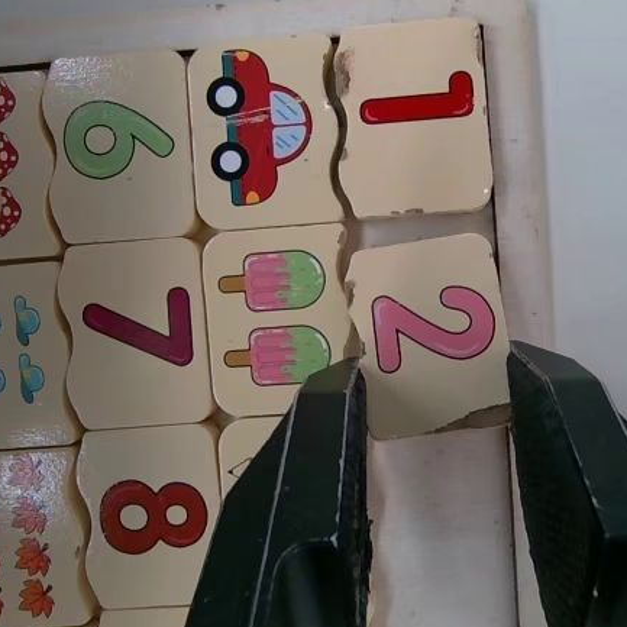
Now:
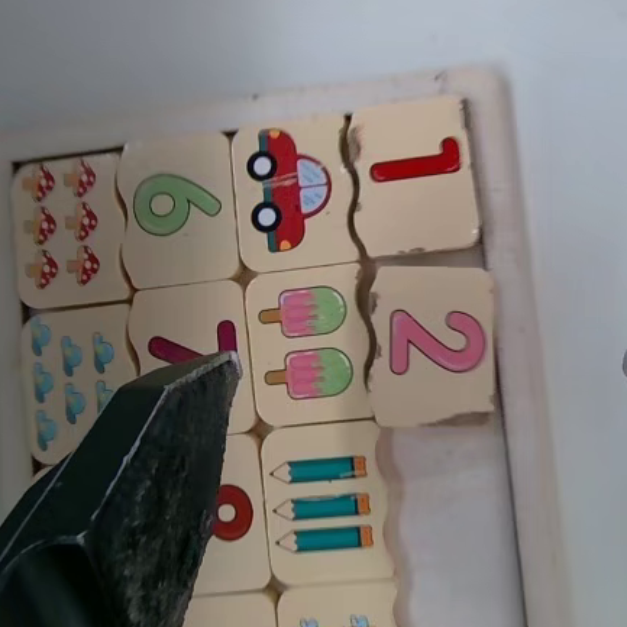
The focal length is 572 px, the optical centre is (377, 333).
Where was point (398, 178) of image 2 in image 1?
[395, 121]
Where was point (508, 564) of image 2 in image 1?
[503, 580]
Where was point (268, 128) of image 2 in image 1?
[234, 48]
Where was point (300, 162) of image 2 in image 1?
[273, 94]
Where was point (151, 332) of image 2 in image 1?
[86, 298]
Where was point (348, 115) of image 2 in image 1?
[335, 36]
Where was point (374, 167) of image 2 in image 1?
[365, 104]
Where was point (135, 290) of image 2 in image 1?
[66, 245]
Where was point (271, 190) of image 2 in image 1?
[236, 128]
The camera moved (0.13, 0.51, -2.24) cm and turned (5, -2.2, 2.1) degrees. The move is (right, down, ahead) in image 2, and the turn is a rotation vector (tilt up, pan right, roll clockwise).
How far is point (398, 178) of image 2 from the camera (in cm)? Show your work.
Same point in image 1: (395, 121)
Lens distortion: small
Without the rotation = (395, 121) rotated by (-5, 2.2, -2.1) degrees = (410, 175)
Shift in x = 410 - 398 = 12 px
Pixels from centre = 410 - 377 = 33 px
Depth = (focal length * move right - pixels from centre * move ahead) / shift = (572 * 0.13 - 33 * (-2.24)) / 12 = (74.36 - (-73.92)) / 12 = 148.28 / 12 = 12.4 cm
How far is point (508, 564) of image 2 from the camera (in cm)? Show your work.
Same point in image 1: (503, 580)
Lens distortion: small
Without the rotation = (503, 580) rotated by (-5, 2.2, -2.1) degrees = (543, 639)
Shift in y = 639 - 564 = 75 px
Pixels from centre = 639 - 333 = 306 px
Depth = (focal length * move down - pixels from centre * move ahead) / shift = (572 * 0.51 - 306 * (-2.24)) / 75 = (291.72 - (-685.44)) / 75 = 977.16 / 75 = 13.0 cm
